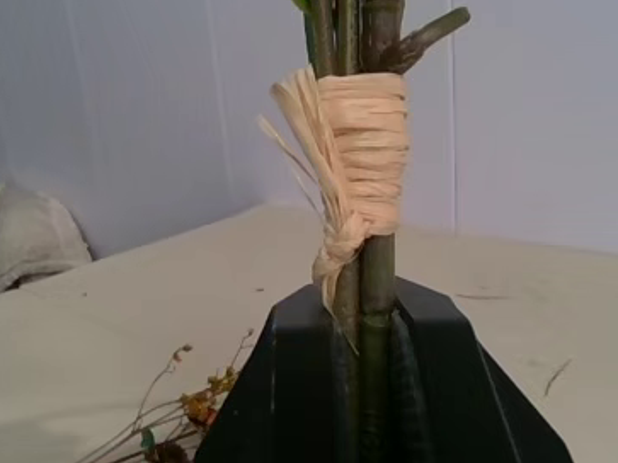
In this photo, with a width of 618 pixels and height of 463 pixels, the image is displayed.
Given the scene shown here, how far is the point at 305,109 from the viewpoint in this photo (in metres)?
0.084

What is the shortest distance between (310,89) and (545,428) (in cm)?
4.7

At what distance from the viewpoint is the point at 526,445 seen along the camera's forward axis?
0.064 m

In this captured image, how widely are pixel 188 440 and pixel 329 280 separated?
0.351 m

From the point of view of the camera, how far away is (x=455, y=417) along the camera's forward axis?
6.5cm

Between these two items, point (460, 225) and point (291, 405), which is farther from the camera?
point (460, 225)

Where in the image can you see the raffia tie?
(348,154)

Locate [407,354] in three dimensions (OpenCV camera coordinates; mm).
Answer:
(11, 14, 73)

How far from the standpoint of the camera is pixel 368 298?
3.27 inches

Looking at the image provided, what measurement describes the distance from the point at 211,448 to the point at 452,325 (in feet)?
0.098

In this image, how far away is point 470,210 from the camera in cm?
79.1

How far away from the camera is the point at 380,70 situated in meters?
0.086

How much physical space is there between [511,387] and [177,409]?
16.02 inches

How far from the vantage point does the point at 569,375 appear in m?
0.462

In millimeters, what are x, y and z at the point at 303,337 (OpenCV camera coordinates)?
(-1, 12, 74)

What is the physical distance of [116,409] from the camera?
1.485 feet
